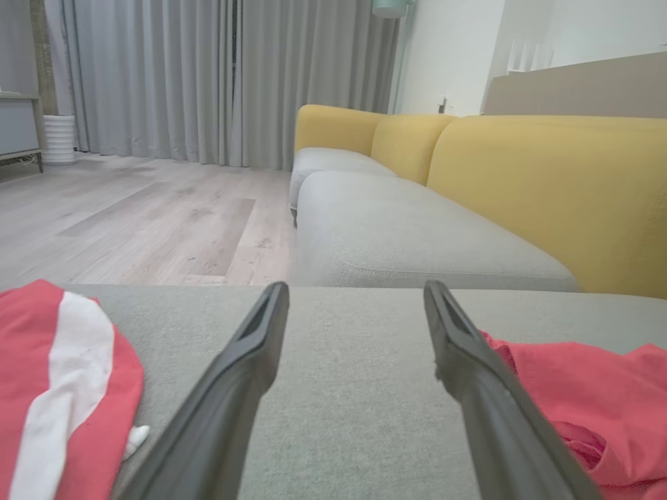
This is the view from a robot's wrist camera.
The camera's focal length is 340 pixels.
Tell me how far into the scene the spot at pixel (x=43, y=193) sits, measured from the camera. I need it in cm. Return JSON. Answer: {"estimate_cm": 195.0}
What's the camera depth reading for the spot at pixel (x=212, y=394) (cm)? Return JSON. Answer: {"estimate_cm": 6.7}
Give the depth of the spot at pixel (x=148, y=80) relative to the camera. I need it in cm. Return JSON. Answer: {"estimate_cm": 318.6}
The spot at pixel (x=308, y=253) is less than 40 cm from camera, true? Return JSON. Answer: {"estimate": false}
What depth does the camera see the spot at pixel (x=363, y=462) at (cm)? Return JSON. Answer: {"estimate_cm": 19.5}
How far is the spot at pixel (x=396, y=407) from where the picture was taken (cm)? Return JSON. Answer: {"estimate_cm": 23.5}
What's the depth to the spot at pixel (x=392, y=64) (cm)? Return JSON. Answer: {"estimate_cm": 344.3}
What's the distance between the spot at pixel (x=363, y=462) and the spot at pixel (x=212, y=394) (cm)? Return JSON. Answer: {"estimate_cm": 16.7}
